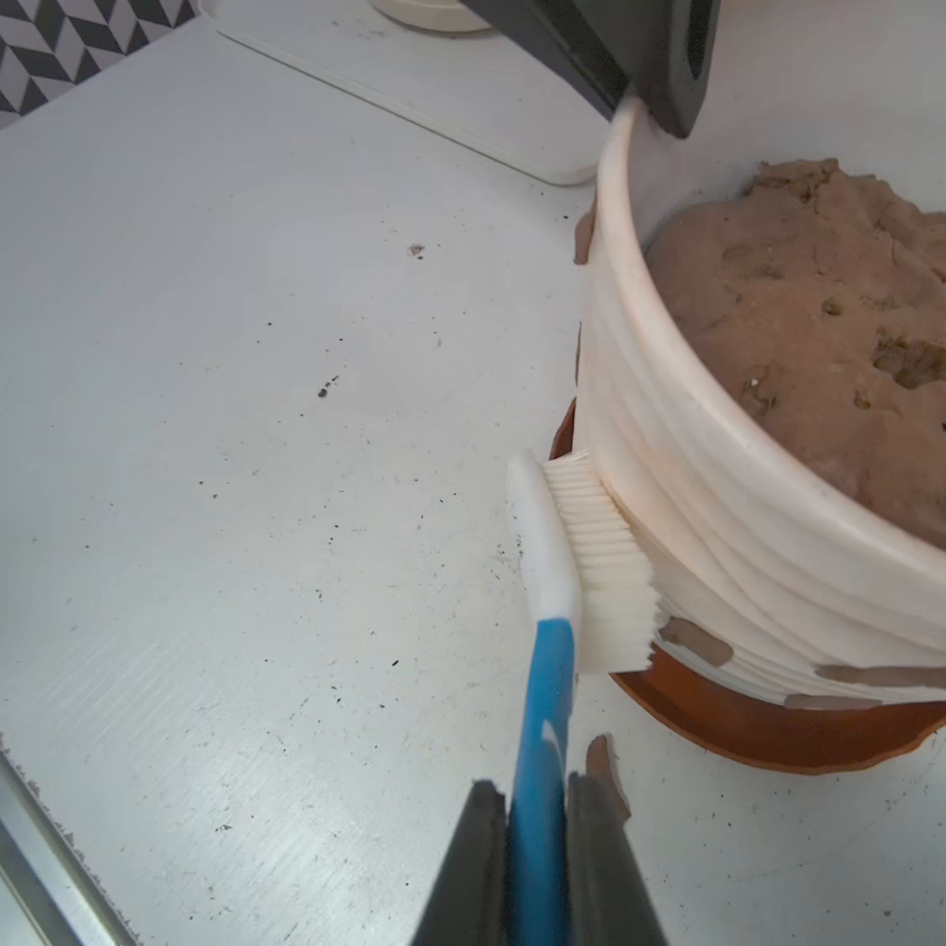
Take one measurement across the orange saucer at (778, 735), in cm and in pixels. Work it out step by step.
True span ≈ 11.2 cm
Edge pixels: (628, 694), (919, 744)
Apparent span = √((919 − 628)² + (744 − 694)²) = 295 px
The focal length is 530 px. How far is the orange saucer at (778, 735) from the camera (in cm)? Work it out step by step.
Distance from the camera = focal length × true span / apparent span = 530 × 11.2 / 295 = 20.1 cm
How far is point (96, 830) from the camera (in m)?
0.221
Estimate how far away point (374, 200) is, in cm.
36.1
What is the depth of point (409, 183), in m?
0.367
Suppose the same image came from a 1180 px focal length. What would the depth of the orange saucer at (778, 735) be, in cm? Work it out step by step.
Distance from the camera = focal length × true span / apparent span = 1180 × 11.2 / 295 = 44.8 cm
